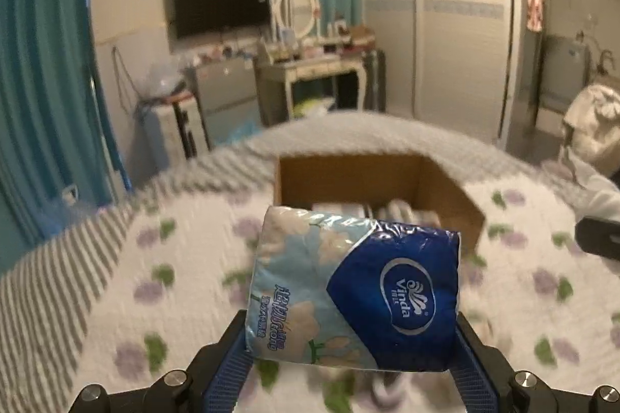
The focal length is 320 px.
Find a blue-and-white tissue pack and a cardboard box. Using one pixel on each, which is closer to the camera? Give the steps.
Blue-and-white tissue pack: at (341, 291), depth: about 9.9 cm
Cardboard box: at (375, 181), depth: about 45.7 cm
Comparison: 9.9 < 45.7
Answer: blue-and-white tissue pack
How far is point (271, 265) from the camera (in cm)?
10.1
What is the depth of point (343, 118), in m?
0.810
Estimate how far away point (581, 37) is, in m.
2.144
